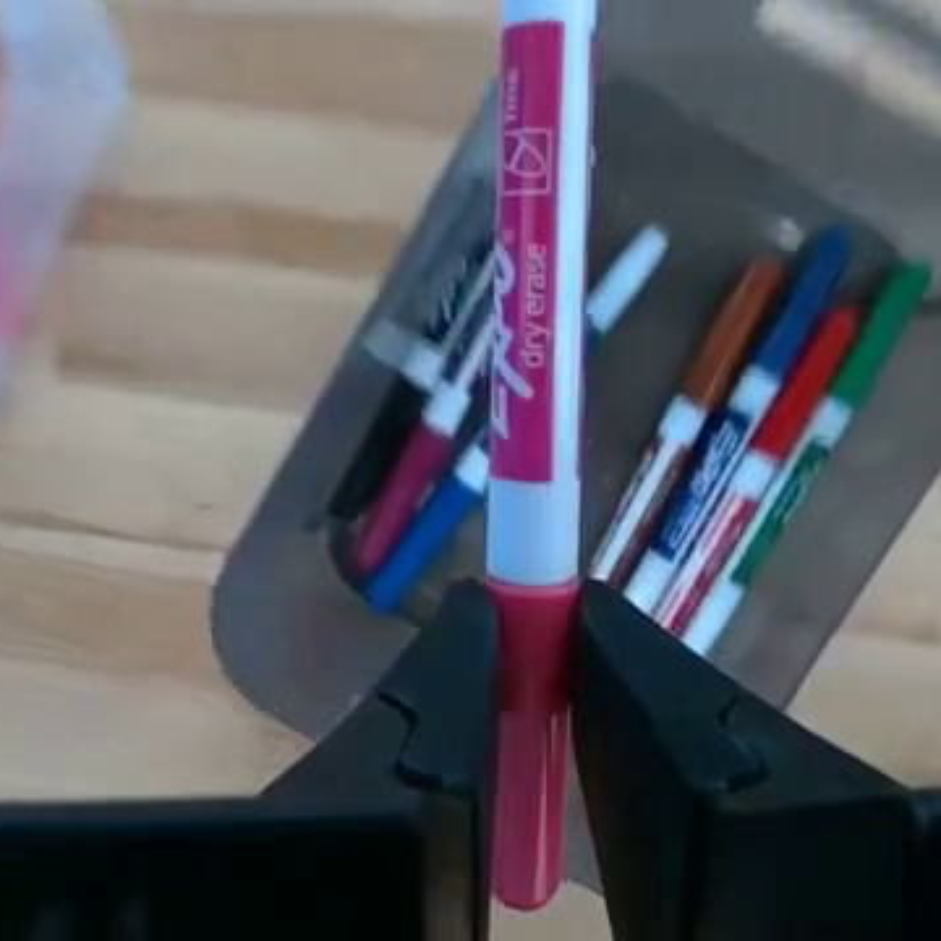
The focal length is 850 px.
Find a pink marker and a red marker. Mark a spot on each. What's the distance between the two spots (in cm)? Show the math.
Pink marker: pixel (542, 37), depth ≈ 9.3 cm
Red marker: pixel (788, 419), depth ≈ 24.3 cm
Offset across the image ≈ 9.2 cm
Depth offset = 24.3 − 9.3 = 15.0 cm
Total distance = √(offset across the image² + depth offset²) = √(9.2² + 15.0²) = 17.6 cm
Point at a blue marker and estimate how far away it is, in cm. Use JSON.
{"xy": [735, 422], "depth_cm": 24.5}
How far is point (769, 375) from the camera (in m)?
0.242
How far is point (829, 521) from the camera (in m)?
0.259
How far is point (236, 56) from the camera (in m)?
0.247
